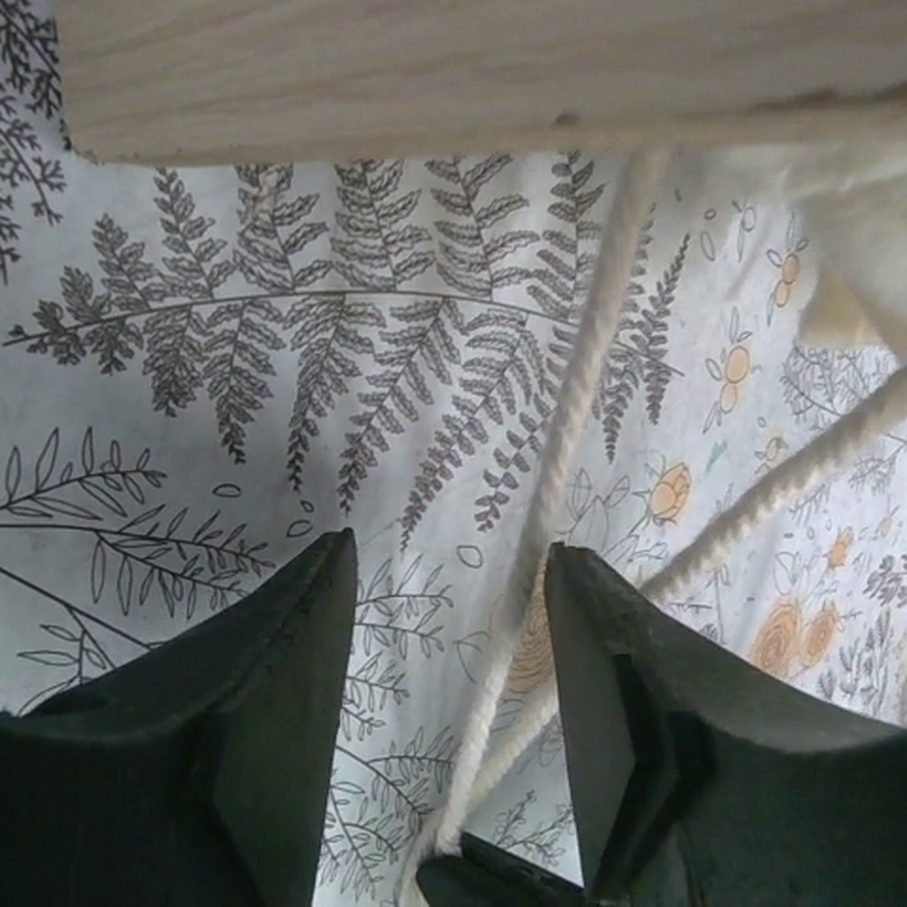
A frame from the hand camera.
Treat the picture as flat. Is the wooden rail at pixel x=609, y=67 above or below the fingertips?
above

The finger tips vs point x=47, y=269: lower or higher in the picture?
lower

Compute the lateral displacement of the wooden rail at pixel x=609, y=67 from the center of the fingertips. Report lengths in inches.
right: 0.5

